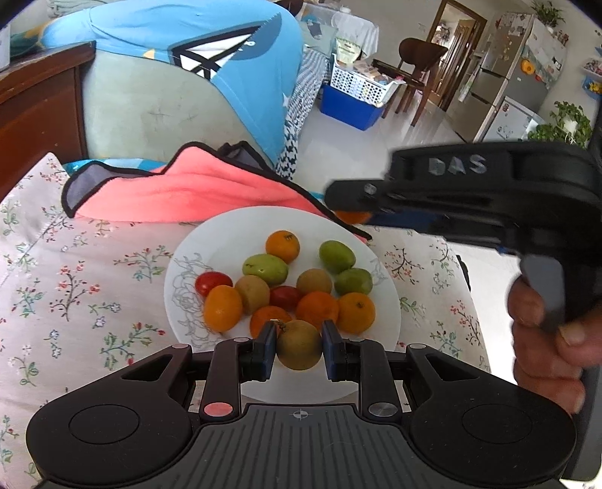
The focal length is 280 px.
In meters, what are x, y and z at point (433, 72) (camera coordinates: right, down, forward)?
(1.075, -1.532, 1.729)

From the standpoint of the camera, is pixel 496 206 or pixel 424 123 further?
pixel 424 123

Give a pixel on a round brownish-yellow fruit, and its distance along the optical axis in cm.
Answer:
(299,345), 12.3 cm

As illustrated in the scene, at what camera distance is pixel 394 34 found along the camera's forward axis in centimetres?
284.3

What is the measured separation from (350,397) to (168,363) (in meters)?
0.152

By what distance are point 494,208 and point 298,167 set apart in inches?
40.72

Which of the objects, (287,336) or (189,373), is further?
(287,336)

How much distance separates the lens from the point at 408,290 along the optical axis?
0.291m

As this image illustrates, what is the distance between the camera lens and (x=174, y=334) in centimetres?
19.0

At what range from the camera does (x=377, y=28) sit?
164.8 cm

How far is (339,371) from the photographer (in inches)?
3.80

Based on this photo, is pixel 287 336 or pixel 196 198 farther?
pixel 196 198

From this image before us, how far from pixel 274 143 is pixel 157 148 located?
16.9 centimetres

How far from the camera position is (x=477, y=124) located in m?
2.263

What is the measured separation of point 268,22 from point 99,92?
0.258m

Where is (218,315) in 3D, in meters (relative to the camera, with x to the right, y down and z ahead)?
(-0.057, 0.038, 0.184)

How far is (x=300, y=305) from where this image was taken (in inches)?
8.41

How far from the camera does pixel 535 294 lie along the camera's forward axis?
0.299ft

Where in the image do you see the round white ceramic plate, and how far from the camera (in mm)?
(226, 233), 263 mm
